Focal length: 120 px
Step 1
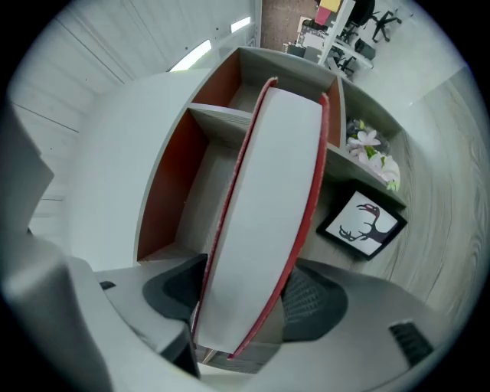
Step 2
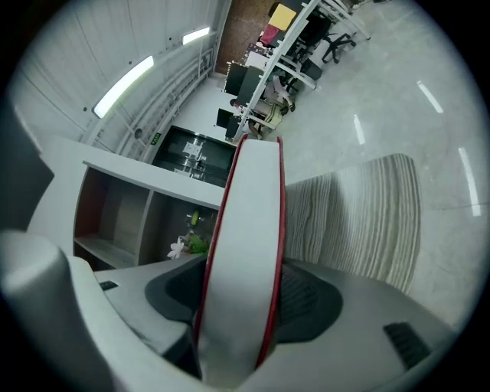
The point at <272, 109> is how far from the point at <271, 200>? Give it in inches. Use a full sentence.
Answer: Going straight from the point at <271, 200> to the point at <272, 109> covers 118.2 inches.
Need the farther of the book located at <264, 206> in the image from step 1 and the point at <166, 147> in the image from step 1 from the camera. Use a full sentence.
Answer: Measured from the camera, the farther of the book located at <264, 206> in the image from step 1 and the point at <166, 147> in the image from step 1 is the point at <166, 147> in the image from step 1.
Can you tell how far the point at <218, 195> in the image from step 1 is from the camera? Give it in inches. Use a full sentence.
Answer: The camera is separated from the point at <218, 195> in the image from step 1 by 11.6 inches.
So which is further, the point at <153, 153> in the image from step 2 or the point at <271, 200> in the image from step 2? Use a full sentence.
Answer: Between the point at <271, 200> in the image from step 2 and the point at <153, 153> in the image from step 2, the one that lies farther from the camera is the point at <153, 153> in the image from step 2.
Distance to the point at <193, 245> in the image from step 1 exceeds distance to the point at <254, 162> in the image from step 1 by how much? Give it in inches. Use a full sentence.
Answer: Behind the point at <254, 162> in the image from step 1, at a greater camera distance, sits the point at <193, 245> in the image from step 1, by 8.6 inches.
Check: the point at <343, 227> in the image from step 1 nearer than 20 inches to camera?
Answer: yes
